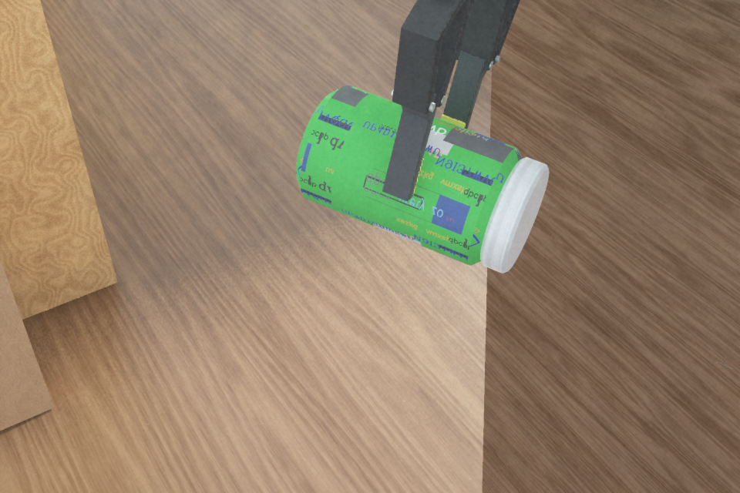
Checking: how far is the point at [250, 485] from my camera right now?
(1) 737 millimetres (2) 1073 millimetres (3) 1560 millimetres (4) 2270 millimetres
(3) 1560 millimetres
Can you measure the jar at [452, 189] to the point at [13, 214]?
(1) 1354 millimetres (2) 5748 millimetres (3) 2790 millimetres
(1) 1354 millimetres
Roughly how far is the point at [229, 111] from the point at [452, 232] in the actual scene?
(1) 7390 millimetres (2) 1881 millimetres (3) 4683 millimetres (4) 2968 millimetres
(2) 1881 millimetres
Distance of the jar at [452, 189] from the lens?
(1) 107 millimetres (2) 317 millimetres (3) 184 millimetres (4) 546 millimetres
(4) 546 millimetres
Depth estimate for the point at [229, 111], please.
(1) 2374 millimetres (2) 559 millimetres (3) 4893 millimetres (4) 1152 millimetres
(1) 2374 millimetres
